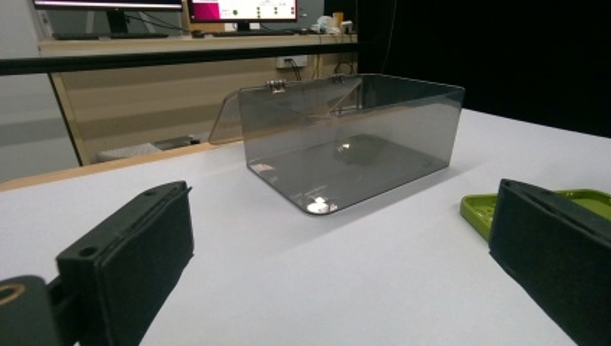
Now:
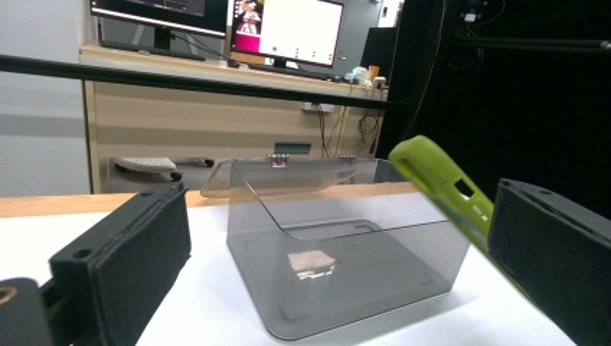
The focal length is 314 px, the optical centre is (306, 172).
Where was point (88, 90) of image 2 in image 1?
[58, 87]
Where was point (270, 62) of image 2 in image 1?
[233, 28]
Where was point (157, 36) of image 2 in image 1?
[111, 21]
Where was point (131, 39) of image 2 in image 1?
[84, 29]
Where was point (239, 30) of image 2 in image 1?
[196, 0]
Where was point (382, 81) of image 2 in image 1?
[349, 25]
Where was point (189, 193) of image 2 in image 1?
[197, 146]
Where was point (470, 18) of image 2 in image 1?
out of view
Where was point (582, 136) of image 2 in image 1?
[547, 36]
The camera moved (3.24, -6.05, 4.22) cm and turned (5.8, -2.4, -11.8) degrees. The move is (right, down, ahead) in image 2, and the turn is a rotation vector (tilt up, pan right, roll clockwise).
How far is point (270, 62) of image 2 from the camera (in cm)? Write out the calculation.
Match in image 1: (233, 28)
Lens distortion: small
Without the rotation = (233, 28) rotated by (-5.8, 2.4, 11.8) degrees = (276, 56)
Parallax in x = 276 - 270 = 6 px, too small to triangulate
Depth ≈ 187.8 cm
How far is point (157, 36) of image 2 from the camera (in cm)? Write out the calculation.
Match in image 1: (111, 21)
Lens distortion: small
Without the rotation = (111, 21) rotated by (-5.8, 2.4, 11.8) degrees = (166, 29)
Parallax in x = 166 - 157 = 9 px, too small to triangulate
Depth ≈ 161.6 cm
